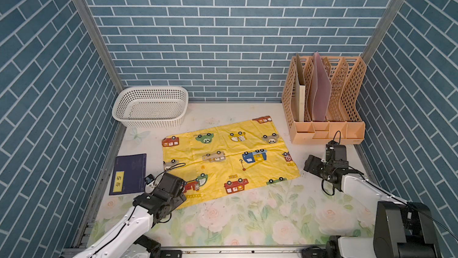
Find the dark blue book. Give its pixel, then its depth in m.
(127, 177), 0.939 m
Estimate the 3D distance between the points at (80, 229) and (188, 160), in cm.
48.2
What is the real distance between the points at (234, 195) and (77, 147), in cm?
63.2
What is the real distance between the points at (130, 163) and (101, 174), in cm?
15.6
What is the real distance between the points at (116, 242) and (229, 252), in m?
0.438
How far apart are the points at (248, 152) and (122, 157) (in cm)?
57.0
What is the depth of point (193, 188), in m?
0.919
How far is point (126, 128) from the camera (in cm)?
112.4
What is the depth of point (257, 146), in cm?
104.7
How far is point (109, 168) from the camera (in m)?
1.005
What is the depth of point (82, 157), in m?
0.874
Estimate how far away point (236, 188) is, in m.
0.920
